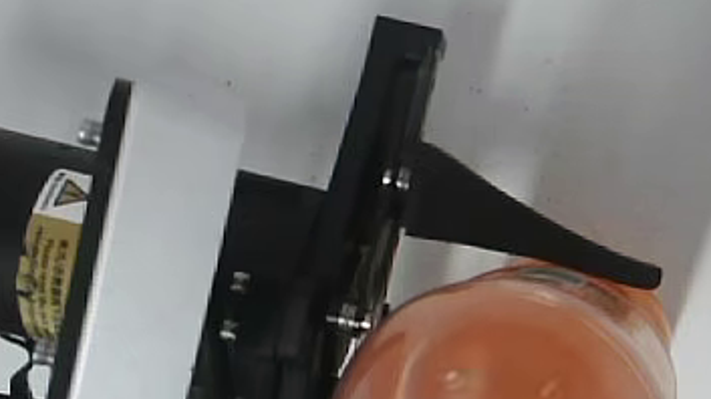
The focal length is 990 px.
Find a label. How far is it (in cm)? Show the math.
Location: (49, 246)
Edges: (31, 336), (66, 171)
Size in the image = √((66 - 31)² + (336 - 171)²) = 169 px
True size ≈ 4.5 cm
Depth = focal length · true size / size in the image = 990 · 4.5 / 169 = 26.4 cm
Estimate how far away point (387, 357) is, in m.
0.163
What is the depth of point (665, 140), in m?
0.336
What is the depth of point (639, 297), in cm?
29.6
